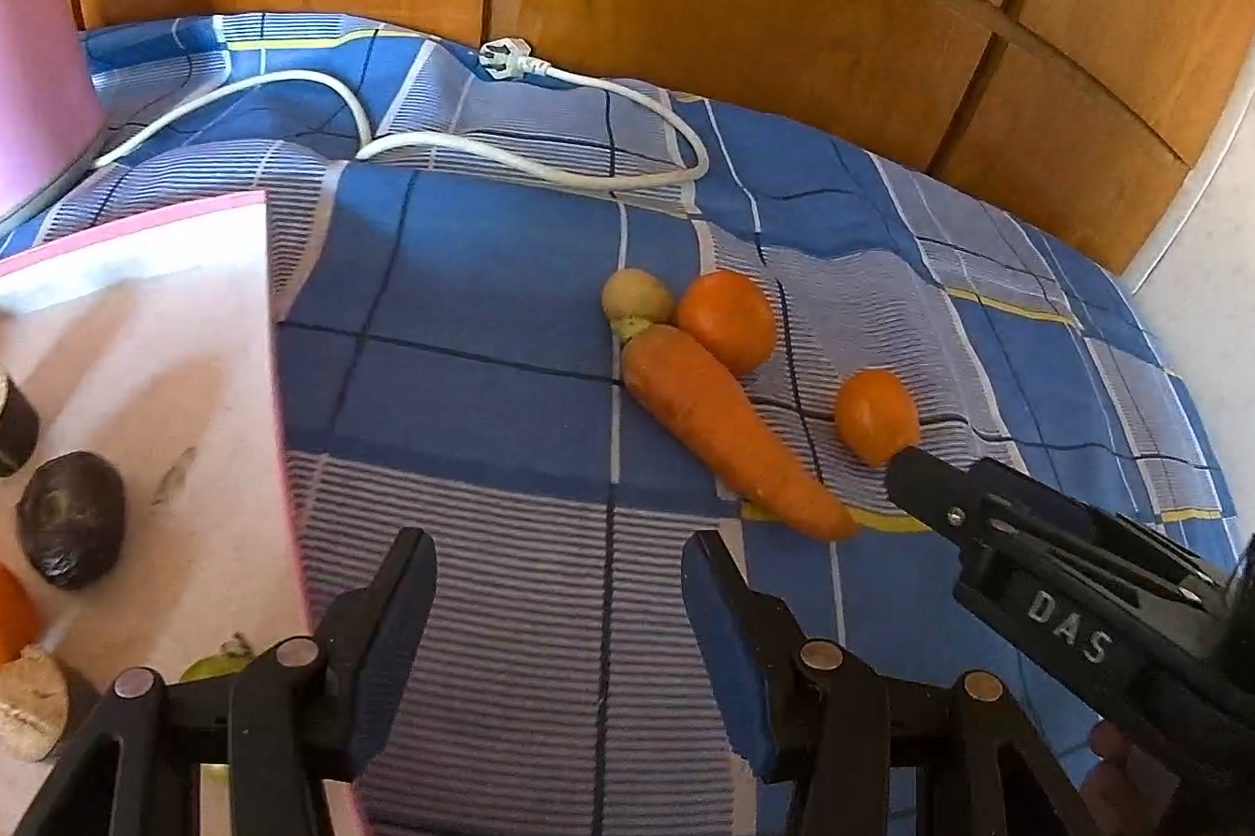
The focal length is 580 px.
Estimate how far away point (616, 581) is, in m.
0.16
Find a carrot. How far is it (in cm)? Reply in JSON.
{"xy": [672, 376], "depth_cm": 19.1}
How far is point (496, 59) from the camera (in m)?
0.36
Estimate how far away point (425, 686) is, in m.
0.14
